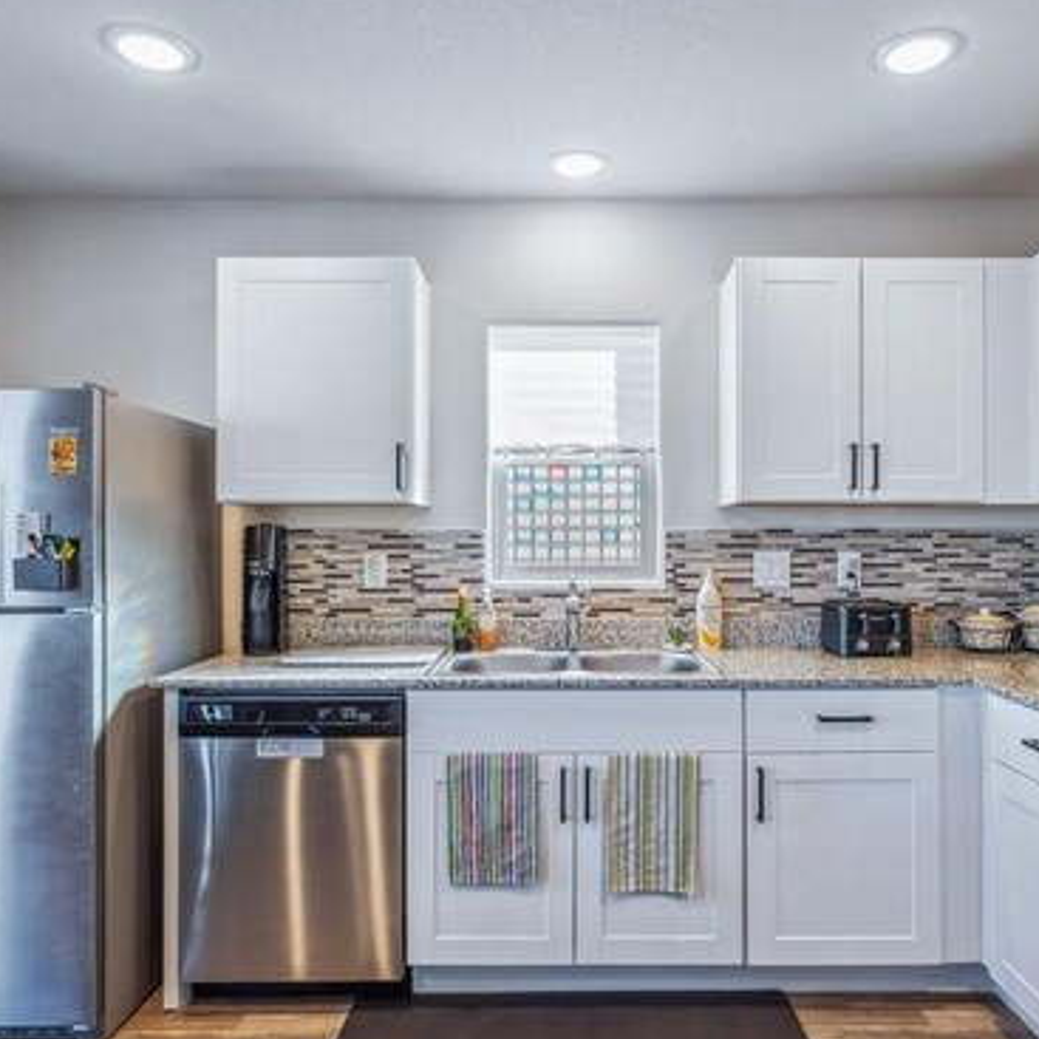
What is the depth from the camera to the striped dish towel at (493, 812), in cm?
232.2
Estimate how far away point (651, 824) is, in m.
2.320
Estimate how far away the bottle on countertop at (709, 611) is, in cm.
288.3
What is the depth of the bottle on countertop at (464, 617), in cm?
289.3
